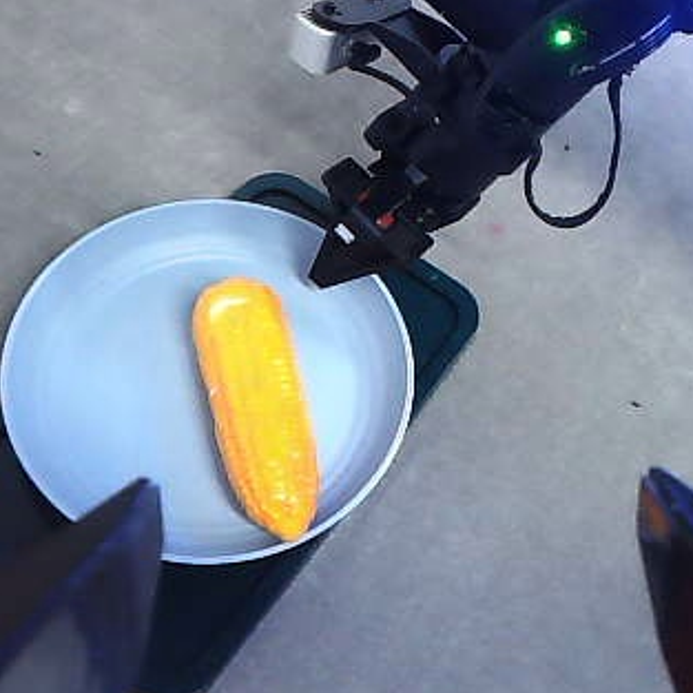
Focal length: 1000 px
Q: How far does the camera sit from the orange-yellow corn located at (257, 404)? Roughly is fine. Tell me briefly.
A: Maybe 485mm.
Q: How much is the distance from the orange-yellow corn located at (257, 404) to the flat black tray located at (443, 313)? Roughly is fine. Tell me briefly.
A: Just about 139mm.
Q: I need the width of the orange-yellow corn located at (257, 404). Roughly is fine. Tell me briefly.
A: Around 47mm, I'd say.
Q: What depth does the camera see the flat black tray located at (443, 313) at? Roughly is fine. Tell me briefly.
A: Maybe 581mm.
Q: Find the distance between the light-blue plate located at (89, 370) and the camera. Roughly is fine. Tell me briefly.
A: About 523mm from the camera.
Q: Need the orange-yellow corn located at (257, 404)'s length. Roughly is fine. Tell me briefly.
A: It measures roughly 135mm.
